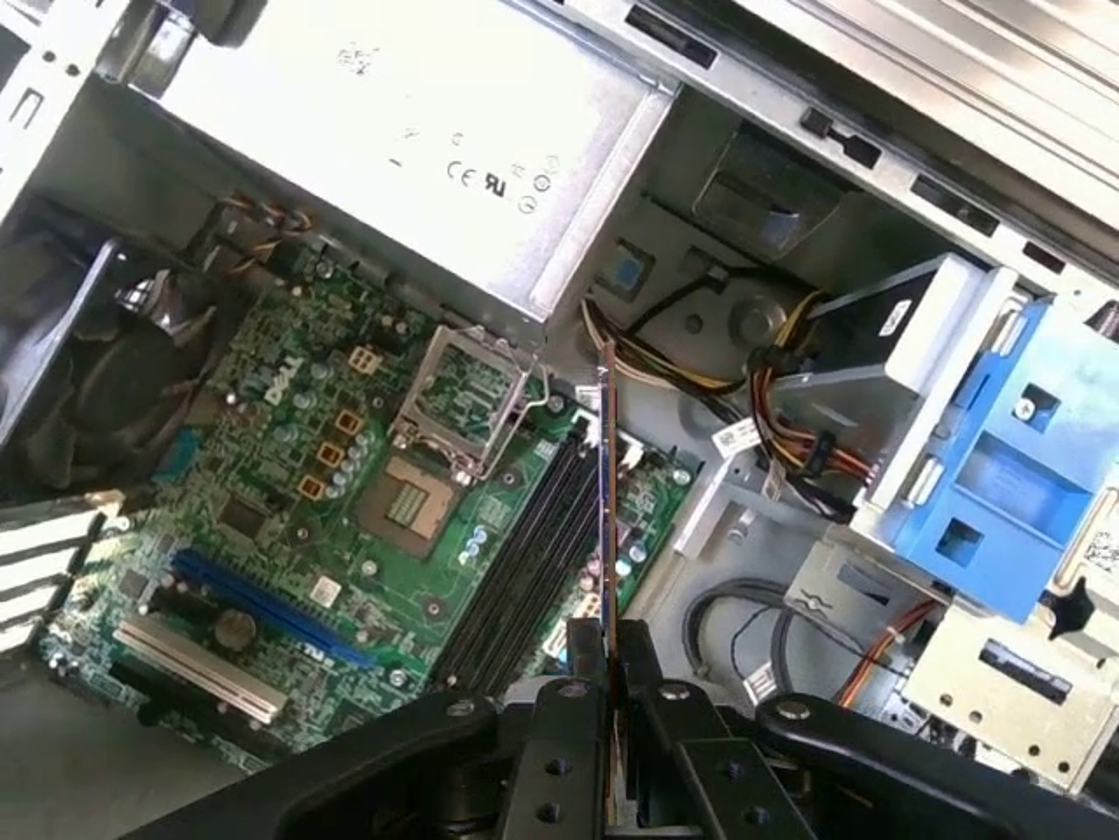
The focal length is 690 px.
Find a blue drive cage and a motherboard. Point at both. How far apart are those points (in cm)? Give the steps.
Blue drive cage: at (1023, 445), depth ≈ 19.0 cm
Motherboard: at (359, 538), depth ≈ 34.2 cm
Gap across the image ≈ 23.4 cm
Depth gap = 34.2 - 19.0 = 15.2 cm
Distance = sqrt(gap across the image^2 + depth gap^2) = sqrt(23.4^2 + 15.2^2) = 27.9 cm
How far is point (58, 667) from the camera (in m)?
0.338
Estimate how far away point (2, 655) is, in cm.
32.7
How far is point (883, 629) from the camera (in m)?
0.303
